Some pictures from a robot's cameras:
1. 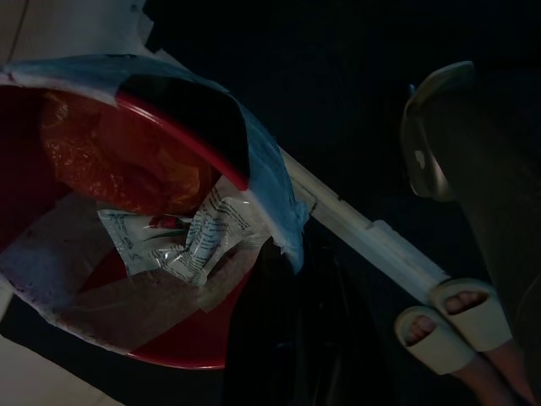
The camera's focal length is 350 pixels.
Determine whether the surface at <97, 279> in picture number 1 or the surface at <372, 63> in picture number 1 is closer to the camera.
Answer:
The surface at <97, 279> in picture number 1, it seems.
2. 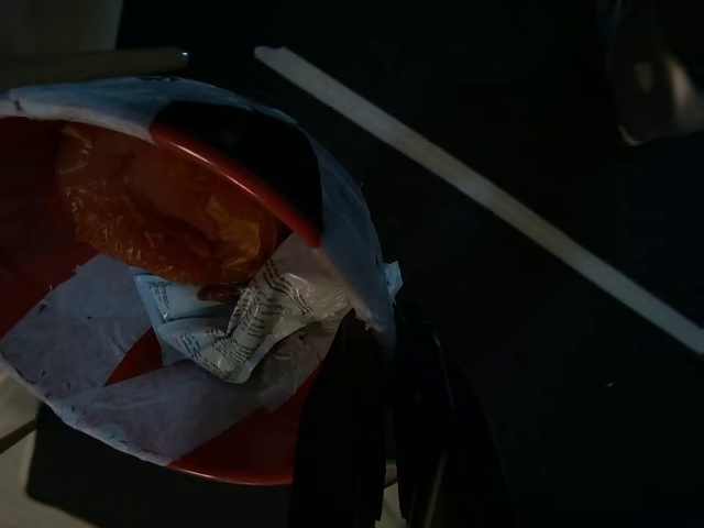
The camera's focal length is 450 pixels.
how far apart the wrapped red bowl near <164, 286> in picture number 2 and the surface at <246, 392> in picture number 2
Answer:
Straight line: 0.042 m.
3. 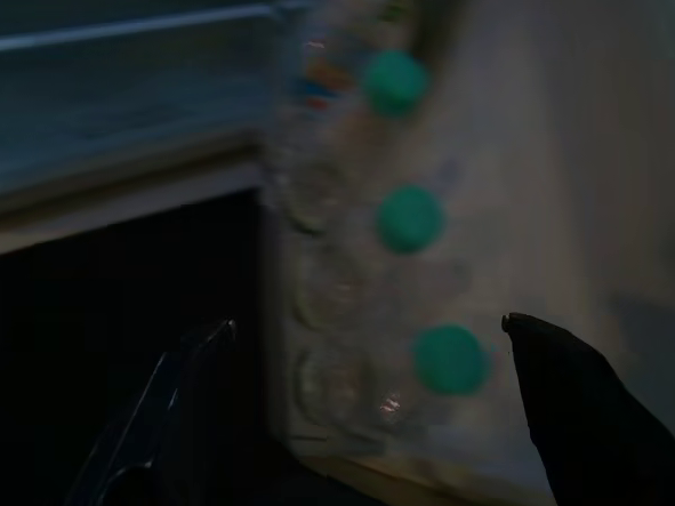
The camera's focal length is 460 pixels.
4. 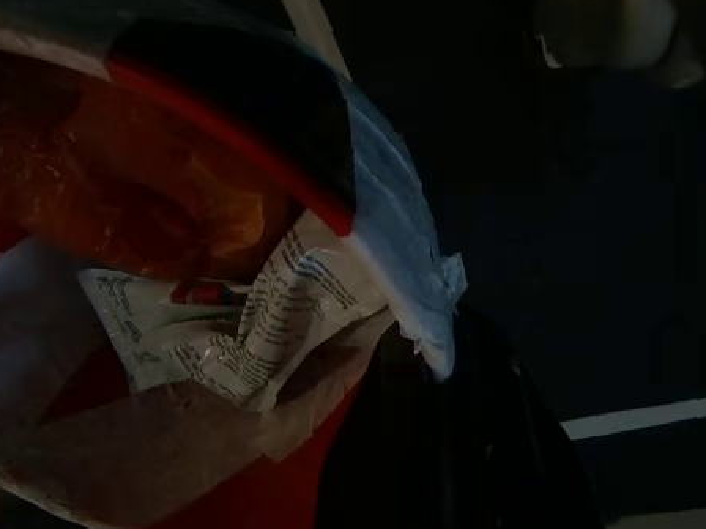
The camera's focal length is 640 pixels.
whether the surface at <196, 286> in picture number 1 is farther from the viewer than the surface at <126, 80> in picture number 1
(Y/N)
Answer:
Y.
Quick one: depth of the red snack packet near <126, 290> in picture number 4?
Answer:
0.152 m or so.
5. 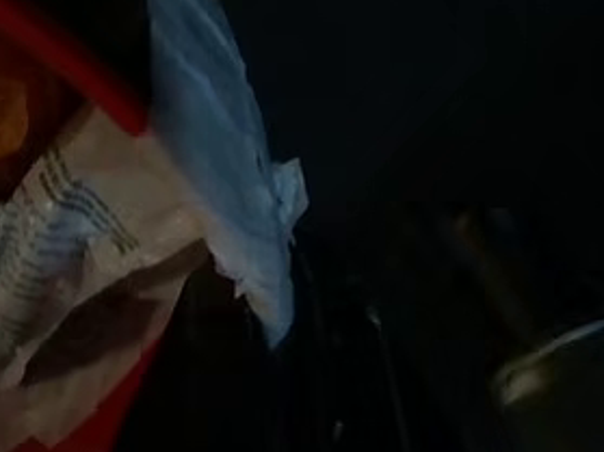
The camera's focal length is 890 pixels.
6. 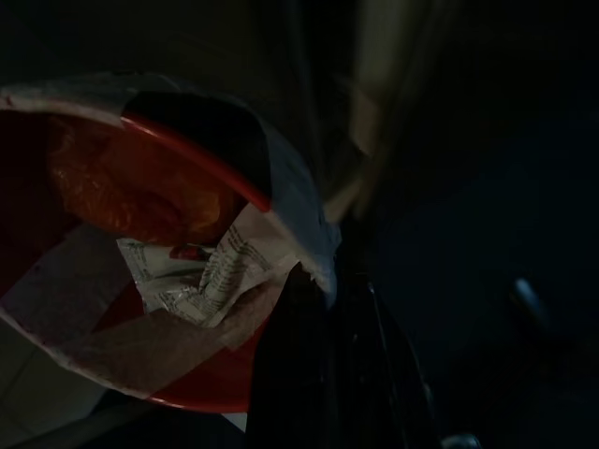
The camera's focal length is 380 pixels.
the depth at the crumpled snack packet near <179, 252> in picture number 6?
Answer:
It's roughly 0.146 m from the lens.
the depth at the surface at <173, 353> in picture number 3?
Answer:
About 0.088 m.
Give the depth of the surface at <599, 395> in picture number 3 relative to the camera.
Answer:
The surface at <599, 395> in picture number 3 sits about 0.078 m away.
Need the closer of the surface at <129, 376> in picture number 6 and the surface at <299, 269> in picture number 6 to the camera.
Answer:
The surface at <299, 269> in picture number 6.
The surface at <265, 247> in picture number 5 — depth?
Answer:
Somewhere near 0.076 m.
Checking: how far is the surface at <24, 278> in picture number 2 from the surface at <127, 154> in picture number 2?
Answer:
Roughly 0.048 m in a straight line.
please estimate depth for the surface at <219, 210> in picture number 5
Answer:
Its depth is about 0.073 m.
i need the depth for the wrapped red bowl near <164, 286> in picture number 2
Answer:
Estimated at 0.137 m.
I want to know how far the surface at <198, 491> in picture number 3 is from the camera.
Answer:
I'd say 0.076 m.
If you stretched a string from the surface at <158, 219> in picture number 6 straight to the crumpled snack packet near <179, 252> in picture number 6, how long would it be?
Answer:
They're about 0.015 m apart.
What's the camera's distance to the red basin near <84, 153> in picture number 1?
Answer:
Looks like 0.142 m.
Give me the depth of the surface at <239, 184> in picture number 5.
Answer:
Looks like 0.075 m.
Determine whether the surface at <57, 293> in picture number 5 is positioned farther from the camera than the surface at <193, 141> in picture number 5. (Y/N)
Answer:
Y.
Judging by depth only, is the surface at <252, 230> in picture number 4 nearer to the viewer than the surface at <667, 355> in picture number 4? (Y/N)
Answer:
Y.
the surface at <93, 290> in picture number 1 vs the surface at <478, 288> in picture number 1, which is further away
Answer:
The surface at <478, 288> in picture number 1 is the more distant one.
